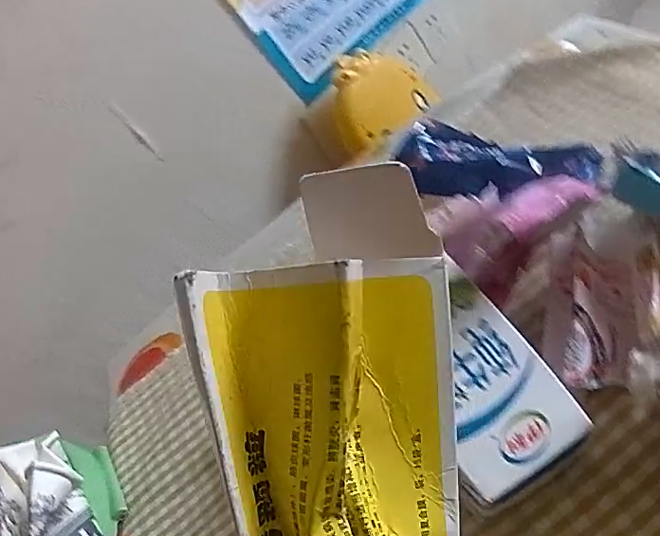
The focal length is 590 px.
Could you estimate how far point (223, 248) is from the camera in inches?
28.43

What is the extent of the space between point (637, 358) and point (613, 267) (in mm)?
70

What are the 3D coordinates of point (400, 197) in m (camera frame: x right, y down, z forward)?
(0.015, -0.016, 0.130)

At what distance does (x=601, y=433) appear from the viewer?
0.21 metres

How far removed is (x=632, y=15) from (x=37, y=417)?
1.59 meters

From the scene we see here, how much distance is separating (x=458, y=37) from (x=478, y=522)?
2.909 feet

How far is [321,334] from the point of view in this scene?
95 mm

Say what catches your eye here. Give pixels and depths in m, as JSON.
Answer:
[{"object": "yellow carton", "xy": [346, 508], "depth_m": 0.090}]

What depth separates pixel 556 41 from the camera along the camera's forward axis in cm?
45.3

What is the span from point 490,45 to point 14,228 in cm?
82.5

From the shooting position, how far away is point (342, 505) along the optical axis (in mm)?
90

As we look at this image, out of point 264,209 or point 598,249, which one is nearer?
point 598,249

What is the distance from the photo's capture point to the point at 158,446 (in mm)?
365

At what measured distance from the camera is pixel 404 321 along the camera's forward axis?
9.8 cm

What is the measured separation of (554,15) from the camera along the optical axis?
1100mm

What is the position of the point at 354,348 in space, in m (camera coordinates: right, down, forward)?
(0.004, 0.013, 0.093)

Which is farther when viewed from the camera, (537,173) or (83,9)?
(83,9)

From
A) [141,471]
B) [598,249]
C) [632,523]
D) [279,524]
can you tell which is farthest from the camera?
[141,471]
